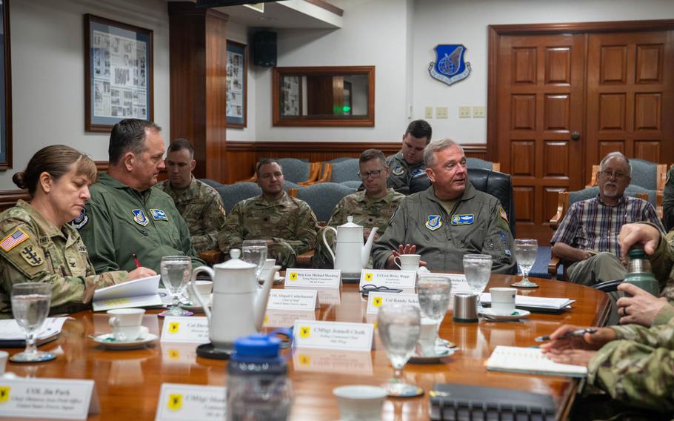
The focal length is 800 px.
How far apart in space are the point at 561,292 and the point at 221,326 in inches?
55.8

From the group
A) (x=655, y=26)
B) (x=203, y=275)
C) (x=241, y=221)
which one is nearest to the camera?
(x=203, y=275)

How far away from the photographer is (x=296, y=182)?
28.5 feet

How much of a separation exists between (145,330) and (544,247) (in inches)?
285

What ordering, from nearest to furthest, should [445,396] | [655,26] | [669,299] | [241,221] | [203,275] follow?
[445,396] → [669,299] → [203,275] → [241,221] → [655,26]

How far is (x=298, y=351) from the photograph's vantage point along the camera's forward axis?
5.69 ft

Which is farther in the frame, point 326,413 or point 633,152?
point 633,152

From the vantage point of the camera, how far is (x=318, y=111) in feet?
29.8

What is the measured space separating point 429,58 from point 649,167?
2660 millimetres

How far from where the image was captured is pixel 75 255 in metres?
2.54

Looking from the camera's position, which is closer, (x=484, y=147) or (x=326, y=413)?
(x=326, y=413)

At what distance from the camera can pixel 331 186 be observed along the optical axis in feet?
18.5

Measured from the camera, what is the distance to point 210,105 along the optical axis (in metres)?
7.69

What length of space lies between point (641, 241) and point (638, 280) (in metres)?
0.14

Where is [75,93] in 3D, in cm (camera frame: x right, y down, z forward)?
(-203, -91, 621)

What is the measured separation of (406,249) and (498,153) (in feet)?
18.9

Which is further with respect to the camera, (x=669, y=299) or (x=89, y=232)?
(x=89, y=232)

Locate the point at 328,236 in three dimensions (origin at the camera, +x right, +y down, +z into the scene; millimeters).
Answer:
(-47, 146, 4449)

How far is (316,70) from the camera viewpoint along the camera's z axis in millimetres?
8977

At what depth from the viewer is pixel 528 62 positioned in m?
8.56

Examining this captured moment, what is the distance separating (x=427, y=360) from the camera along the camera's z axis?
1.63m

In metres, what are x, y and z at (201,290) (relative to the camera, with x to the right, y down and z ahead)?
(-0.37, 0.22, 2.18)

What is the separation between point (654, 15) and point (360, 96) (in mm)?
3159
